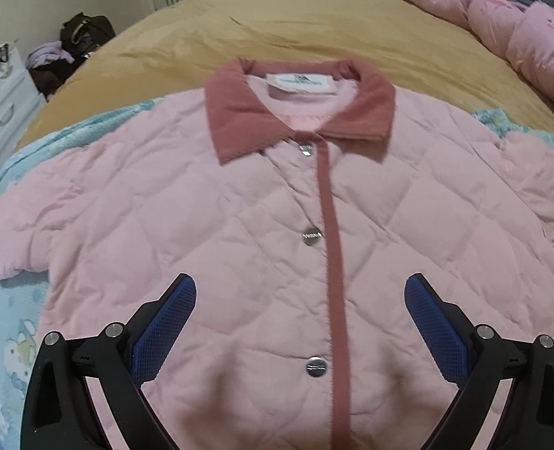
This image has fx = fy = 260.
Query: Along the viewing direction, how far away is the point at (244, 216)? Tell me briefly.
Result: Somewhere near 8.4 in.
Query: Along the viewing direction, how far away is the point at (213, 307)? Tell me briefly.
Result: 7.1 in, roughly.
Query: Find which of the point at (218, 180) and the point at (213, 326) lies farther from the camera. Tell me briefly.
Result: I think the point at (218, 180).
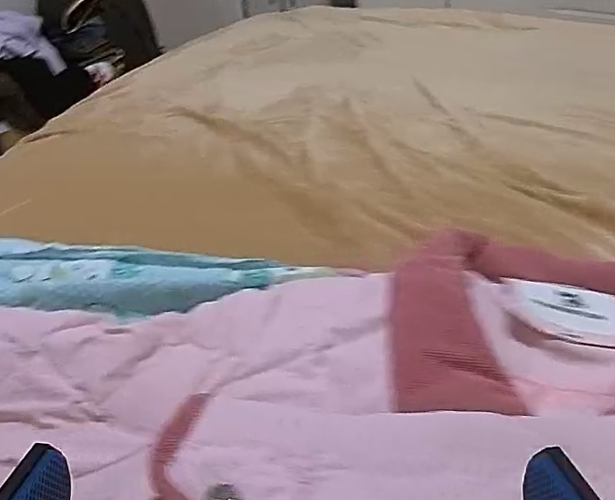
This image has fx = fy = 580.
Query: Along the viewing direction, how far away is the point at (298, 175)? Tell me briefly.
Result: Somewhere near 24.3 in.
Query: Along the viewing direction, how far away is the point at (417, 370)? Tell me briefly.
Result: 12.4 in, roughly.
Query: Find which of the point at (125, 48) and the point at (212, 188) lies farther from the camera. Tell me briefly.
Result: I think the point at (125, 48).
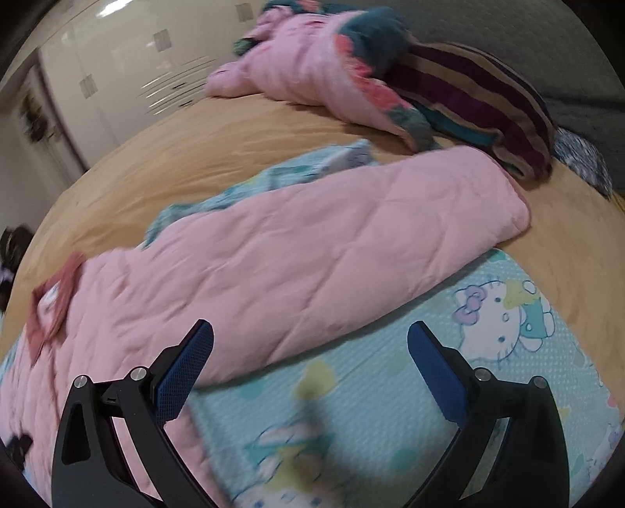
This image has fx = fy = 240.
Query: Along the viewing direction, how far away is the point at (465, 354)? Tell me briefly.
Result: Somewhere near 6.0 in.
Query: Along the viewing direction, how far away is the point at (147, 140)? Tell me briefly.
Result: 31.8 in, roughly.
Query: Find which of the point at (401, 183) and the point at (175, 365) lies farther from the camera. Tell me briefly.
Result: I think the point at (401, 183).
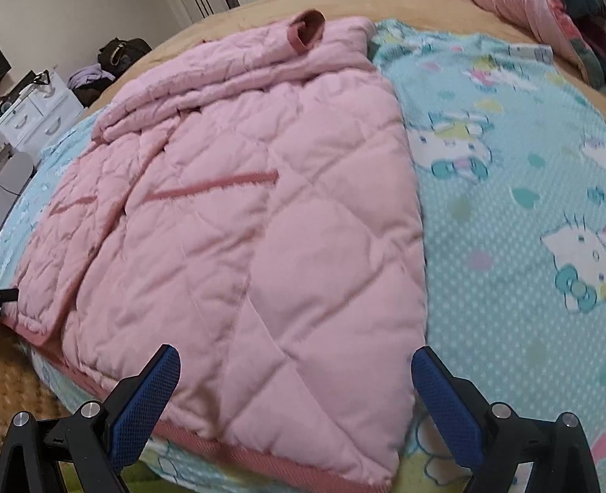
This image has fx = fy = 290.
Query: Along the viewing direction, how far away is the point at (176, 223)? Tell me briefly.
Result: Somewhere near 8.5 in.
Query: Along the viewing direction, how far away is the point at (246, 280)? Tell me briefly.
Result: 6.2 in, roughly.
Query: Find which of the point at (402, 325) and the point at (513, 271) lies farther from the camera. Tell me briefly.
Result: I think the point at (513, 271).
